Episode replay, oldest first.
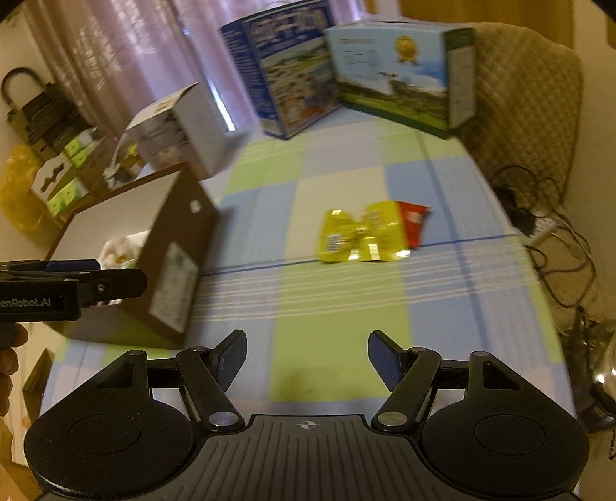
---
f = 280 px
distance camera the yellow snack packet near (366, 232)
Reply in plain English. The picture puts the yellow snack packet near (366, 232) at a depth of 348 mm.
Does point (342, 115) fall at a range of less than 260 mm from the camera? no
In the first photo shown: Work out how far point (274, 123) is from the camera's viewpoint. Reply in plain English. From the lens, point (274, 123) is about 544 mm away.
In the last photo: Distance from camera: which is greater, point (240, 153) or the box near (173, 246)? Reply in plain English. Of point (240, 153) and the box near (173, 246), the camera is farther from point (240, 153).
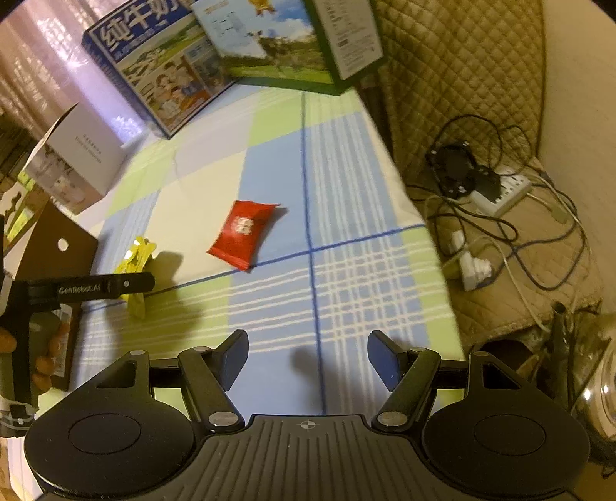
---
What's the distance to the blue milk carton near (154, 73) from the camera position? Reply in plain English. Along the camera's viewing axis, the blue milk carton near (154, 73) is 360 mm out.
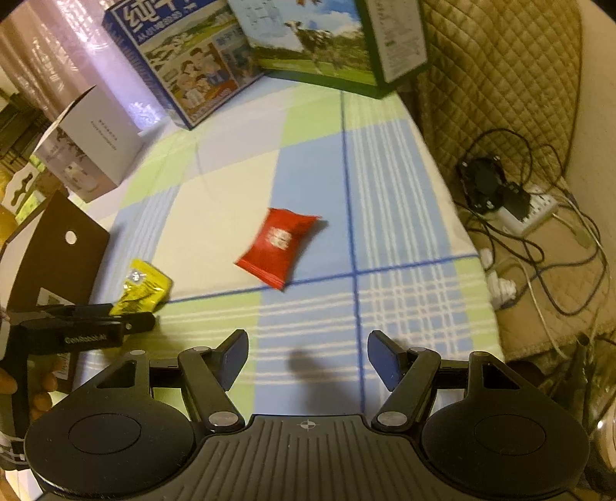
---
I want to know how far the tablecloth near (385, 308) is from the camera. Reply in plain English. From the lens, the tablecloth near (385, 308) is about 188 mm away.
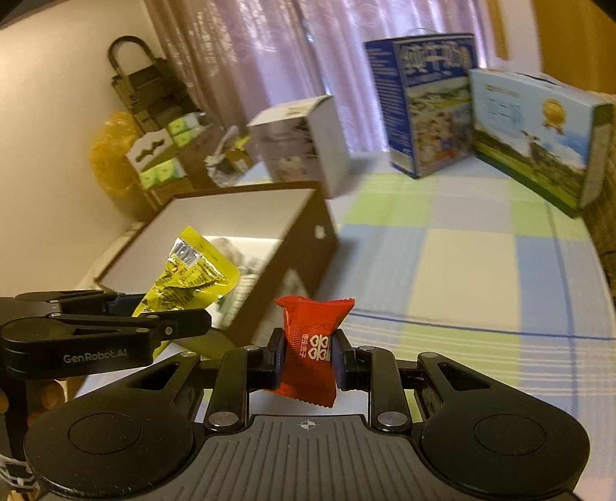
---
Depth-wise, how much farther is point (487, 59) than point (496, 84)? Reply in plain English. Measured from the camera, point (487, 59) sits behind point (496, 84) by 477 mm.
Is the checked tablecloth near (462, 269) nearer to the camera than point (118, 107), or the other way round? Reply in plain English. In the depth comparison of point (118, 107) and the checked tablecloth near (462, 269), the closer one is the checked tablecloth near (462, 269).
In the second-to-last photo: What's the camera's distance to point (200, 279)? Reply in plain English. The estimated depth of point (200, 279) from the camera is 256 mm.
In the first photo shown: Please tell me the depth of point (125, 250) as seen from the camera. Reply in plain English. Point (125, 250) has a depth from the camera of 442 mm.
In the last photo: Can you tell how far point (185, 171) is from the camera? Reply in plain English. By my estimate, point (185, 171) is 1145 mm from the camera.
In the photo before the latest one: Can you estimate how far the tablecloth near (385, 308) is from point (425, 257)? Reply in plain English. The tablecloth near (385, 308) lies at a distance from point (425, 257) of about 48 mm.
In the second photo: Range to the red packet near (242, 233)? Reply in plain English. The estimated depth of the red packet near (242, 233) from the camera is 239 mm.
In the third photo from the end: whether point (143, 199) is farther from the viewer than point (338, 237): yes
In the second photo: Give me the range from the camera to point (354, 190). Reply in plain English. Point (354, 190) appears at a camera distance of 246 mm.
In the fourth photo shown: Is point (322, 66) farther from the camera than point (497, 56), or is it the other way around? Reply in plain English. Between point (322, 66) and point (497, 56), the one lying at greater depth is point (322, 66).
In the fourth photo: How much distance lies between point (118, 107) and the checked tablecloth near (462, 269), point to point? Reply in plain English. Straight-line distance, point (118, 107) to the checked tablecloth near (462, 269): 1984 mm.
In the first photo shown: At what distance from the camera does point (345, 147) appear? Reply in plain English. The distance from the camera to point (345, 147) is 494 mm.
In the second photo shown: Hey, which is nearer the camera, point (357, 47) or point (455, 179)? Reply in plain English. Between point (455, 179) and point (357, 47), the nearer to the camera turns out to be point (357, 47).
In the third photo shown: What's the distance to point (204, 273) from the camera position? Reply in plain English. Seen from the camera, point (204, 273) lies at a depth of 257 mm.
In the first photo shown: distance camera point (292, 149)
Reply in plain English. The camera sees point (292, 149) at a depth of 540 mm.
